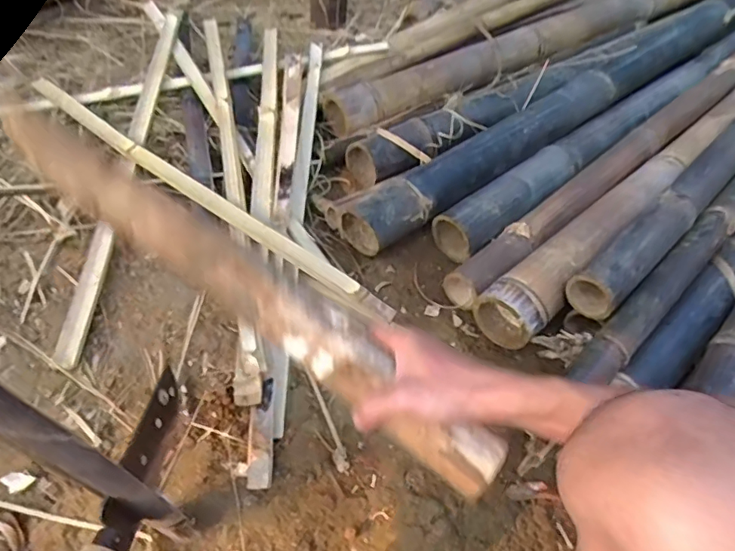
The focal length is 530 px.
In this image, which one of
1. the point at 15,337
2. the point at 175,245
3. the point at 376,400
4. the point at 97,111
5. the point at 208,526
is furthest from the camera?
the point at 97,111

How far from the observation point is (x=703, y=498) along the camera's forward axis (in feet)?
0.691

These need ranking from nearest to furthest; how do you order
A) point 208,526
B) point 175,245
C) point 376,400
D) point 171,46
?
point 376,400
point 175,245
point 208,526
point 171,46

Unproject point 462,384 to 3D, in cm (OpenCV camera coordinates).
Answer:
(7.4, 8.5, 40.7)

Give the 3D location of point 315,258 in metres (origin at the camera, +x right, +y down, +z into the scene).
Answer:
(-0.078, -0.025, 0.803)

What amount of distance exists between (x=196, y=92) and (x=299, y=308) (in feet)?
2.701

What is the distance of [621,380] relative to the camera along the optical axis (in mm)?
712

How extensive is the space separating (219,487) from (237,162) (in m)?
0.559

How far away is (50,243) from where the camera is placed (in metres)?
0.880

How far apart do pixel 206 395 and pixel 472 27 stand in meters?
1.122

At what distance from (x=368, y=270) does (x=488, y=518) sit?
42.6cm

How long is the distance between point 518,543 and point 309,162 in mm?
712

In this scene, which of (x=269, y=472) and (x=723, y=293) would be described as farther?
(x=723, y=293)

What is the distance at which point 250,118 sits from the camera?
1114 millimetres

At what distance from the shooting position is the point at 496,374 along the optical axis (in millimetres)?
412

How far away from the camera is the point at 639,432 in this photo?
24.6 centimetres

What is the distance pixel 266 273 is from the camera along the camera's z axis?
18.56 inches

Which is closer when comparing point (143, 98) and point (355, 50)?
point (143, 98)

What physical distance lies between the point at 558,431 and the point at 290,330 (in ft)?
0.768

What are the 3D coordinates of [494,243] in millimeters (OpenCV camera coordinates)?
(212, -52, 869)

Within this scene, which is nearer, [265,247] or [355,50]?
[265,247]

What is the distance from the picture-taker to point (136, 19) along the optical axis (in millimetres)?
1432

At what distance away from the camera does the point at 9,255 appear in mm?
867
